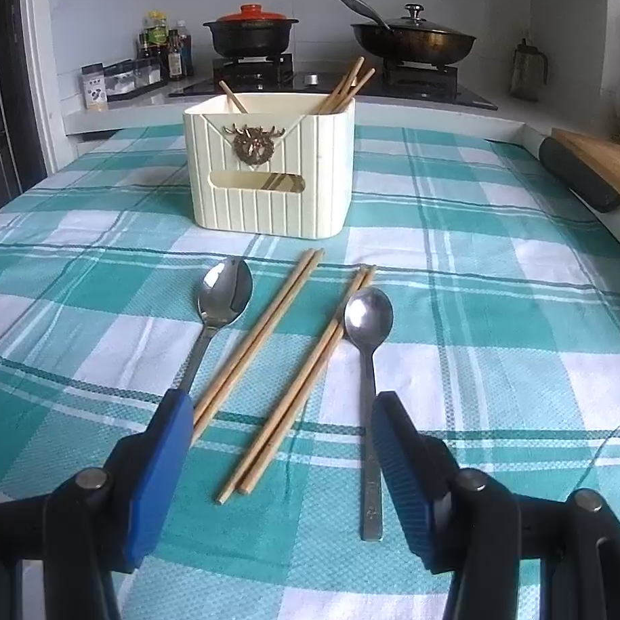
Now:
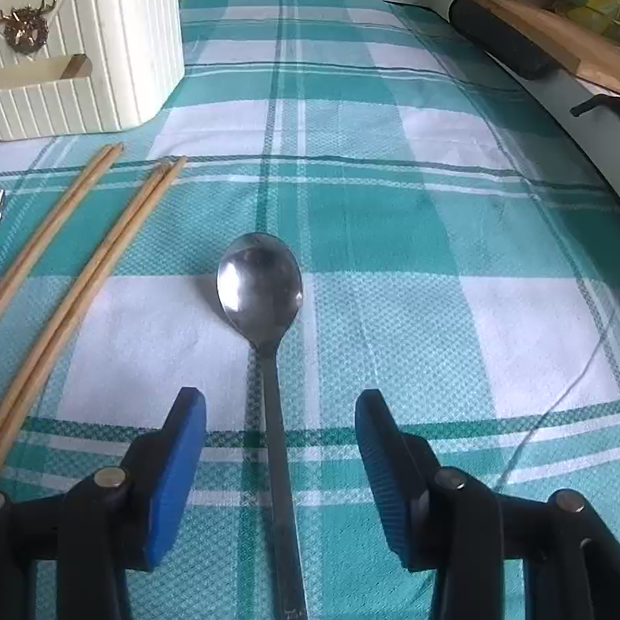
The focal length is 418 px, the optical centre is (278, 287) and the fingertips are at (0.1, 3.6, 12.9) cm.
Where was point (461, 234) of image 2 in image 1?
[558, 327]
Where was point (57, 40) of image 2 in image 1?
[279, 160]
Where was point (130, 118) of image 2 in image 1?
[325, 230]
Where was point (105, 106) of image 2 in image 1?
[308, 218]
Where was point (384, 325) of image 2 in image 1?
[519, 377]
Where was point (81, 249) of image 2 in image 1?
[315, 320]
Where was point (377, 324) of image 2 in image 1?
[514, 376]
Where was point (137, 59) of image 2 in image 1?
[337, 186]
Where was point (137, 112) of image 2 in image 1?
[330, 227]
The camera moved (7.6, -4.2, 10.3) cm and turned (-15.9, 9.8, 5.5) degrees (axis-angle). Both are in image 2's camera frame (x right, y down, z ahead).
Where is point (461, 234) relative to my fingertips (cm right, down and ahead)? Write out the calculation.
Same point in image 1: (558, 327)
Lens distortion: too large to triangulate
Estimated depth: about 21.3 cm
Right of the camera: about 10.1 cm
Down from the camera: about -2.9 cm
Offset = (right, down, depth) - fingertips = (10.1, -2.9, 21.3) - (0.1, 3.6, 12.9) = (10.0, -6.5, 8.4) cm
Between the fingers? no
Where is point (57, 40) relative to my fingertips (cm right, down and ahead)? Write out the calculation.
Same point in image 1: (279, 160)
Lens distortion: too large to triangulate
Estimated depth: about 21.8 cm
Right of the camera: about -15.1 cm
Down from the camera: about -16.8 cm
Offset = (right, down, depth) - fingertips = (-15.1, -16.8, 21.8) - (0.1, 3.6, 12.9) = (-15.2, -20.4, 8.9) cm
Between the fingers? no
